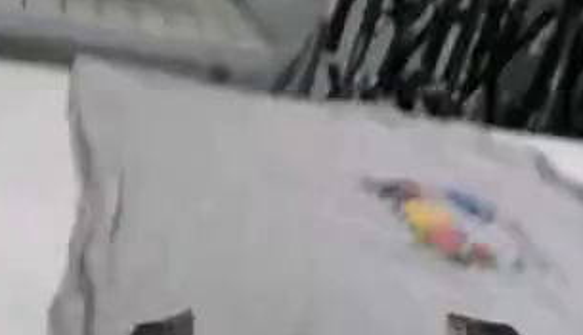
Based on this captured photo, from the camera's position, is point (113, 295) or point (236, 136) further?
point (236, 136)

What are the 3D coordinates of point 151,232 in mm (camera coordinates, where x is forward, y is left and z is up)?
(443, 98, -46)

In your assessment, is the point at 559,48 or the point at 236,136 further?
the point at 559,48

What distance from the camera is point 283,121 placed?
27.23 inches

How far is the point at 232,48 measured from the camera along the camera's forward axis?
1088 mm

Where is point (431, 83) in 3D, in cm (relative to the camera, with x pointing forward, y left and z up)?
(144.1, -31.7, 19.1)

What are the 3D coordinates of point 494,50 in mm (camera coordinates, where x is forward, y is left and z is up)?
(1561, -499, 287)

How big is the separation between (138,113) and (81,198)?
0.543 ft

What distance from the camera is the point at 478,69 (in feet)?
5.17

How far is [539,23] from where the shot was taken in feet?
5.13

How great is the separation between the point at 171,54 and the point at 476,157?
545 millimetres

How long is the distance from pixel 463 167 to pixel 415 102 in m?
0.75

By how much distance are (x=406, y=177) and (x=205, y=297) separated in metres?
0.31

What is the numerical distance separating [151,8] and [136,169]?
71.4cm

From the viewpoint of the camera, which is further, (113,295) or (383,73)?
(383,73)

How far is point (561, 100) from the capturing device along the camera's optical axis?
1552mm

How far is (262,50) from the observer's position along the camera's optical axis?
43.52 inches

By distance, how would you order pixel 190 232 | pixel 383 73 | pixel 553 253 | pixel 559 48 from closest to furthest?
1. pixel 190 232
2. pixel 553 253
3. pixel 383 73
4. pixel 559 48

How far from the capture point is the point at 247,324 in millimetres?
387

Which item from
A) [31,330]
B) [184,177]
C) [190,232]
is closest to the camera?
[31,330]

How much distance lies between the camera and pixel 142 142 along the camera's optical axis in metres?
0.56

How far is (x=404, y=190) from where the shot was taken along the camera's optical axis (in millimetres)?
618

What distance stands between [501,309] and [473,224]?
0.13 m
